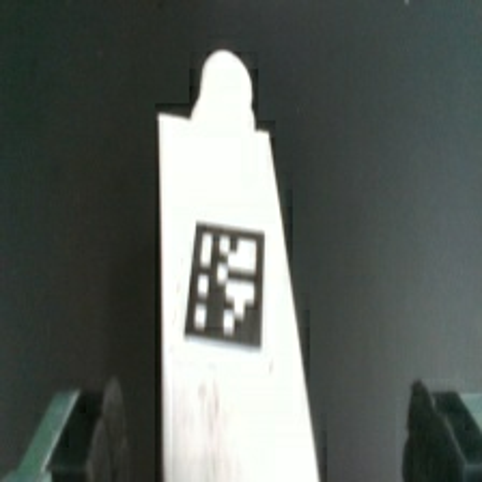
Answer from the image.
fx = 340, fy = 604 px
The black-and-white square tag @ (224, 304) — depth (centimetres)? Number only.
8.8
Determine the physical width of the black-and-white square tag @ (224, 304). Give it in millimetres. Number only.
19
